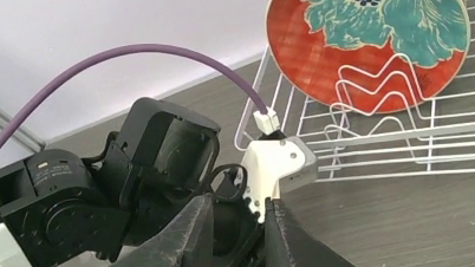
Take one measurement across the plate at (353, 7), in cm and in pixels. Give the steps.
True span ≈ 21.1 cm
Edges: (267, 30), (469, 30)
Span in the image = 469 − 267 = 202 px
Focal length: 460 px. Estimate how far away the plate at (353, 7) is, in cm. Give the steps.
Depth = focal length × true span / span in the image = 460 × 21.1 / 202 = 48.0 cm
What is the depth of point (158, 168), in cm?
35.1
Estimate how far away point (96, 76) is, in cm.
91.4
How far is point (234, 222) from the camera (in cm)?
40.2
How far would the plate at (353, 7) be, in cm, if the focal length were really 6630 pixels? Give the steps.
Depth = focal length × true span / span in the image = 6630 × 21.1 / 202 = 692.5 cm
